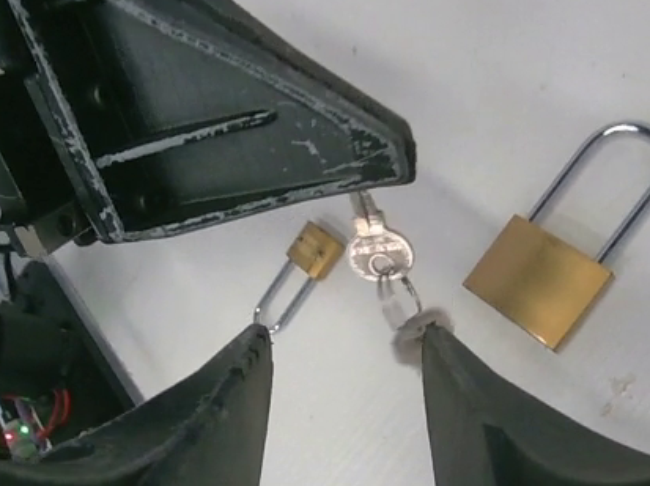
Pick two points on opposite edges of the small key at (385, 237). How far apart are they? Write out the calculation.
True size: about 1.4 cm
Endpoints: (354, 237), (405, 237)
Apparent size = 405 - 354 = 51 px
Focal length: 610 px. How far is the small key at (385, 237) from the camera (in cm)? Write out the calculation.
Distance from the camera = focal length * true size / apparent size = 610 * 1.4 / 51 = 16.7 cm
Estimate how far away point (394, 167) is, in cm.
15.5
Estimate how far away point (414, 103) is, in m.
0.370
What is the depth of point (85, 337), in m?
0.451
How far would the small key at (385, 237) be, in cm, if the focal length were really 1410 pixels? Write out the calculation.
Distance from the camera = focal length * true size / apparent size = 1410 * 1.4 / 51 = 38.7 cm
